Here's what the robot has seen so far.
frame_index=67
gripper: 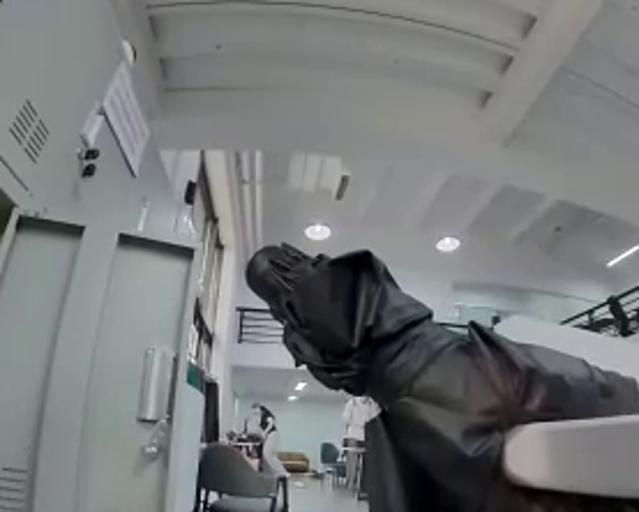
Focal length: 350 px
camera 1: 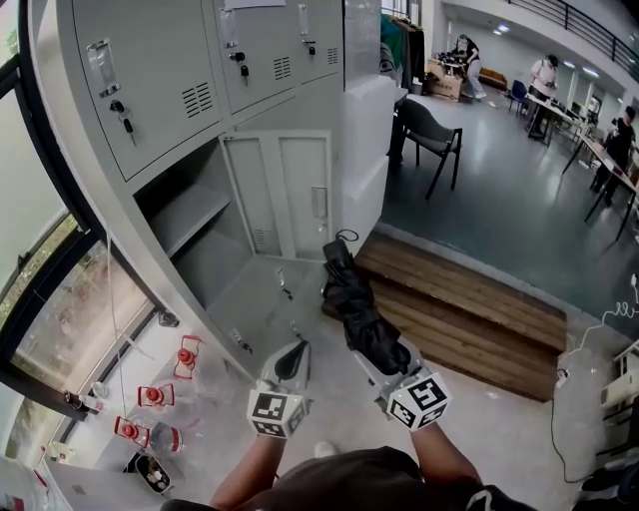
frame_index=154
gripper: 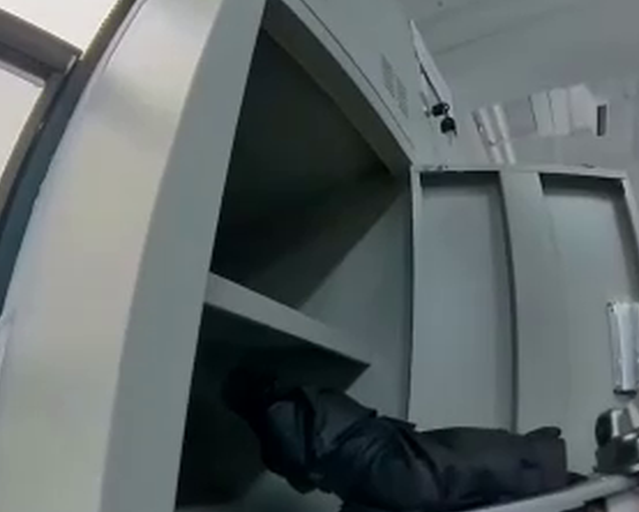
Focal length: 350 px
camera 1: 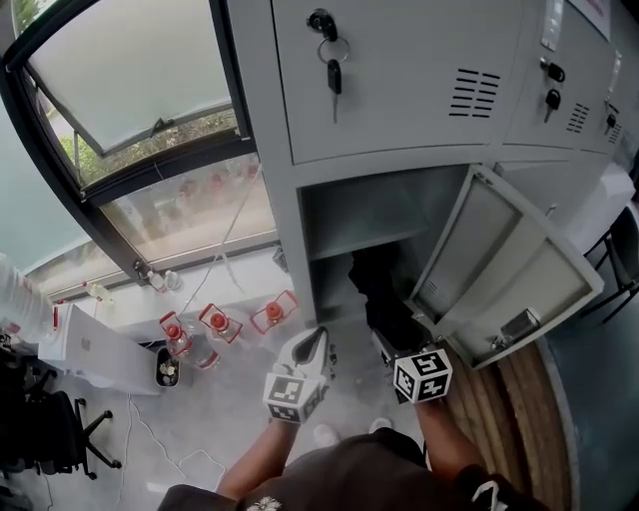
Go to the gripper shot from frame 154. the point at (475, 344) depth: 1 foot
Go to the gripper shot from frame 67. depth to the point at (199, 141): 6 feet
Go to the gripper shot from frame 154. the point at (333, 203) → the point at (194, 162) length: 1 foot
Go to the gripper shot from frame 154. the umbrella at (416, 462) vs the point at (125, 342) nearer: the point at (125, 342)
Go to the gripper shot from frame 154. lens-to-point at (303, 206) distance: 2 feet
